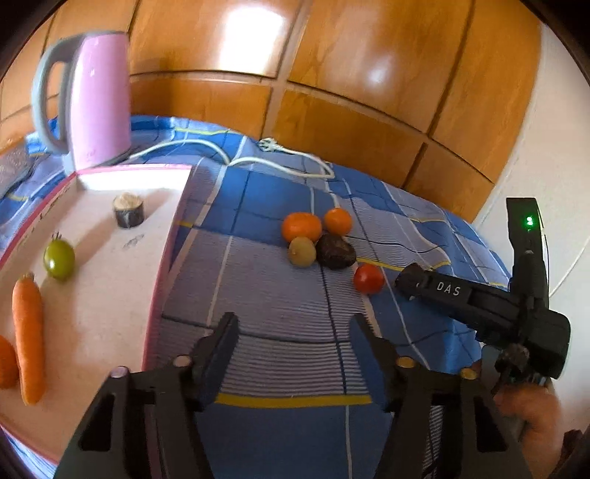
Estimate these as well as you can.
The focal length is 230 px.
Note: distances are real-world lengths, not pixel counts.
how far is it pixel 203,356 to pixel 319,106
51cm
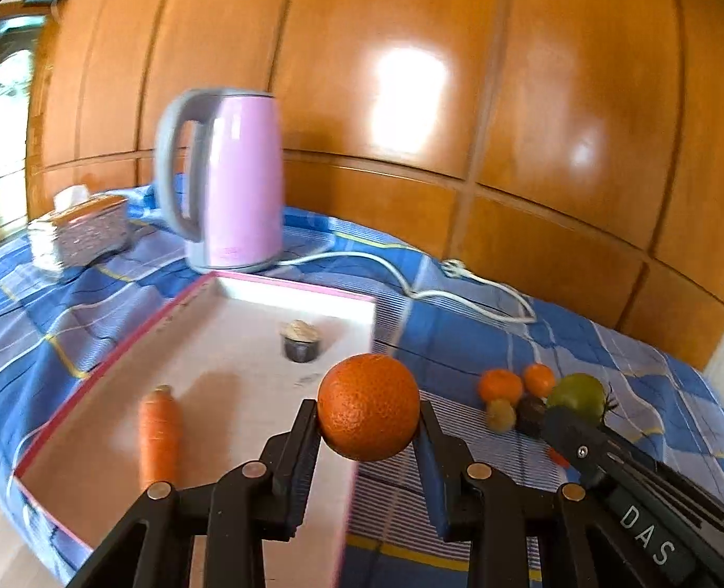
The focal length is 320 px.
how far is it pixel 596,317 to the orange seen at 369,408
62cm
